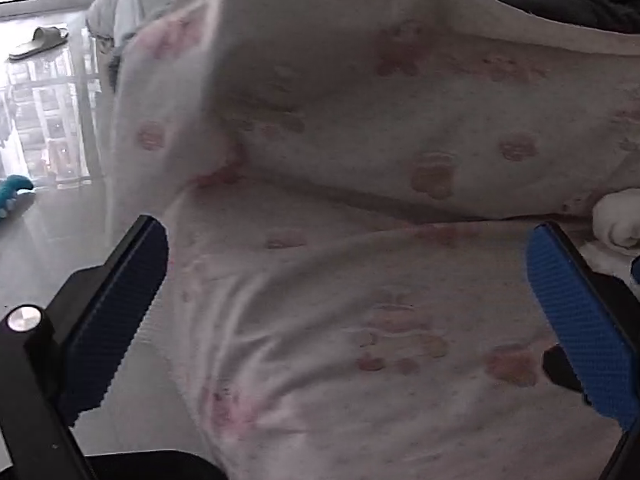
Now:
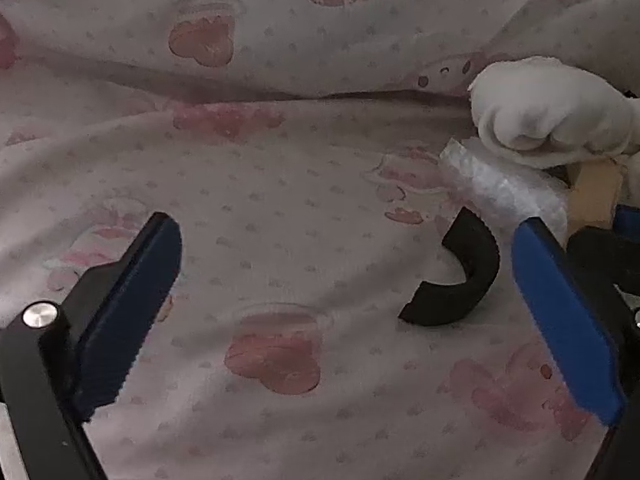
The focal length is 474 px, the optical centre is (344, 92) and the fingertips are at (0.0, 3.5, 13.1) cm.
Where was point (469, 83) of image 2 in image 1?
[592, 207]
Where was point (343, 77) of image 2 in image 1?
[518, 206]
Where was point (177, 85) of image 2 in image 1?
[393, 207]
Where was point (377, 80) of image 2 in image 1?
[538, 207]
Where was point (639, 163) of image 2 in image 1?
out of view
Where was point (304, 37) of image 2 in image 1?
[498, 181]
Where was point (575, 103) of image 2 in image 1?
out of view
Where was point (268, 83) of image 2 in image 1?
[470, 210]
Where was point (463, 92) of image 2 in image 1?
[588, 213]
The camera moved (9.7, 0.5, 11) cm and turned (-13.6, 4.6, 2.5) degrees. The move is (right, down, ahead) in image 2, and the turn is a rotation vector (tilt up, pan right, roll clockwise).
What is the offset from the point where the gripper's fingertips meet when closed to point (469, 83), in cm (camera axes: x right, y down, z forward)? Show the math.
Match in image 1: (592, 207)
Lens distortion: too large to triangulate
Estimated depth ≈ 22.3 cm
Right of the camera = (x - centre x) × depth / focal length = (469 - 344) × 22.3 / 474 = 5.9 cm
Down from the camera = (y - centre y) × depth / focal length = (83 - 92) × 22.3 / 474 = -0.4 cm
From the fingertips = (right, down, depth) - fingertips = (5.9, -0.4, 22.3) - (0.0, 3.5, 13.1) = (5.9, -3.9, 9.2) cm
Between the fingers? no
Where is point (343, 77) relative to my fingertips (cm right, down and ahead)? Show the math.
Match in image 1: (518, 206)
Lens distortion: too large to triangulate
Estimated depth ≈ 21.2 cm
Right of the camera = (x - centre x) × depth / focal length = (343 - 344) × 21.2 / 474 = 0.0 cm
Down from the camera = (y - centre y) × depth / focal length = (77 - 92) × 21.2 / 474 = -0.7 cm
From the fingertips = (right, down, depth) - fingertips = (0.0, -0.7, 21.2) - (0.0, 3.5, 13.1) = (0.0, -4.2, 8.1) cm
Between the fingers? no
